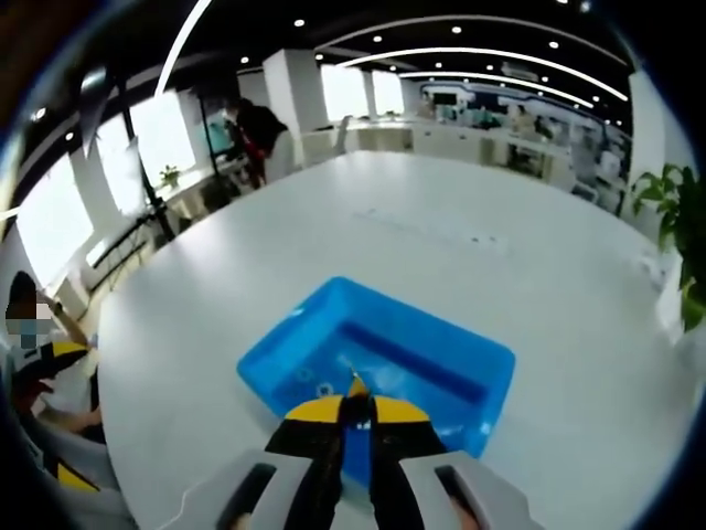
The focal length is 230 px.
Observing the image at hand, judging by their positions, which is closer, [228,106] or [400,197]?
[400,197]

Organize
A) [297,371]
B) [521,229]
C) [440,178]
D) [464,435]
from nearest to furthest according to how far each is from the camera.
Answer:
[464,435]
[297,371]
[521,229]
[440,178]

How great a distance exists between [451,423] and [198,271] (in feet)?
1.461

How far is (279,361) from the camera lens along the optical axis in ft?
0.596

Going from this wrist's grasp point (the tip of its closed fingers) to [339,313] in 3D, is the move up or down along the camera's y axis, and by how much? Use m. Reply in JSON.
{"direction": "up", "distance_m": 0.030}

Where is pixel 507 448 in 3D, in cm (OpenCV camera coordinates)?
(12.0, 13.3, 11.9)

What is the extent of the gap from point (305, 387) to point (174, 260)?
462 mm

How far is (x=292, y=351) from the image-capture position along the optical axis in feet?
0.630

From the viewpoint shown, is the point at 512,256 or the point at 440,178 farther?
the point at 440,178

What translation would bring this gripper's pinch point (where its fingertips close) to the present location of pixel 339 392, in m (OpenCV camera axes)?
(-0.018, 0.032, 0.055)

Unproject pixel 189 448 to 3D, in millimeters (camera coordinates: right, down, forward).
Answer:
(-159, 160, 136)

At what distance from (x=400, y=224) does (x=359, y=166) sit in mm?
466

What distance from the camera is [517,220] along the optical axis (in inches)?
14.56

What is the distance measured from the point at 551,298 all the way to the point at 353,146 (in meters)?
3.124

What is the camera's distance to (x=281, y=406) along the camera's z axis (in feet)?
0.430

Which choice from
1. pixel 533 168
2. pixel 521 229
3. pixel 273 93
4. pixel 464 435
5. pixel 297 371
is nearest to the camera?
pixel 464 435

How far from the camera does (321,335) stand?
0.216 m

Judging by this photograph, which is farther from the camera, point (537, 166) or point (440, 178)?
point (537, 166)

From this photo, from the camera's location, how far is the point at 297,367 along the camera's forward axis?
199 mm

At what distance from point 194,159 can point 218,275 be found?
428.2cm

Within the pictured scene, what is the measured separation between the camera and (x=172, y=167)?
6.302ft

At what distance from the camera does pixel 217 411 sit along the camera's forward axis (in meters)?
0.171

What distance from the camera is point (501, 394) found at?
0.374ft

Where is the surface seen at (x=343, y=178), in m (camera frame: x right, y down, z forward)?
(-0.035, -0.300, 0.641)

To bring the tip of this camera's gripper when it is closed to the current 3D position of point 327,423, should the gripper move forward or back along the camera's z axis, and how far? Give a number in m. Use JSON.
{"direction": "back", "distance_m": 0.052}

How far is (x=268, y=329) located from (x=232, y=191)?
2084 millimetres

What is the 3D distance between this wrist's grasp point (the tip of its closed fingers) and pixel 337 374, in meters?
0.074
